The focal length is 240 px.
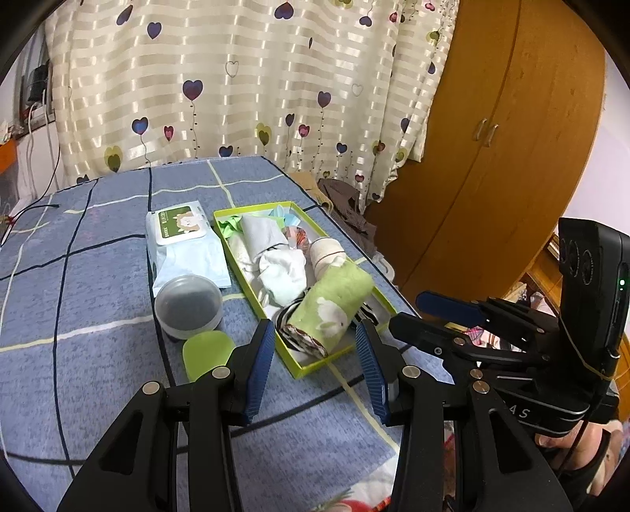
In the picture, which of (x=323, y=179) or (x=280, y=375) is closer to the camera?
(x=280, y=375)

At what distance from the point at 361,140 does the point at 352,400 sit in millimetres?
925

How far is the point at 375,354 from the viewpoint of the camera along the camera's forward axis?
0.294 ft

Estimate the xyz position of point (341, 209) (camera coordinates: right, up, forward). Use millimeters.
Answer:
(107, 211, 917)

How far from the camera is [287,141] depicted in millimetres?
739

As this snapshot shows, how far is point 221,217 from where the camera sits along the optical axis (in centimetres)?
37.1

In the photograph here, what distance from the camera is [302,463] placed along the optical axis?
0.168 metres

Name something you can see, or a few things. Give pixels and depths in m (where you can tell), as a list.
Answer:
- zebra-striped cloth (289,315): 0.269 m
- beige roll (325,252): 0.328 m
- white rabbit (335,307): 0.252 m
- clear round jar (189,305)
- green lidded container (207,353): 0.176 m
- lime-green shallow box (252,299): 0.274 m

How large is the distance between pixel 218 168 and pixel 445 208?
858 mm

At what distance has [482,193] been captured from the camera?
72.8 cm

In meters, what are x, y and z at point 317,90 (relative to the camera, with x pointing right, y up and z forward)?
(0.015, 0.611, 0.695)

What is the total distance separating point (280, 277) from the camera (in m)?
0.279

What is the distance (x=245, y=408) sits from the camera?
6.6 cm

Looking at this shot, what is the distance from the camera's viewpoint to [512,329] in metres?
0.130

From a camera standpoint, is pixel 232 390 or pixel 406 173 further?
pixel 406 173

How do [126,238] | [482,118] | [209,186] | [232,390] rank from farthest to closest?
1. [482,118]
2. [209,186]
3. [126,238]
4. [232,390]

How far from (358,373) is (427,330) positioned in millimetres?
153

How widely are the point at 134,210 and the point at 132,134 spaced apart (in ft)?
0.842
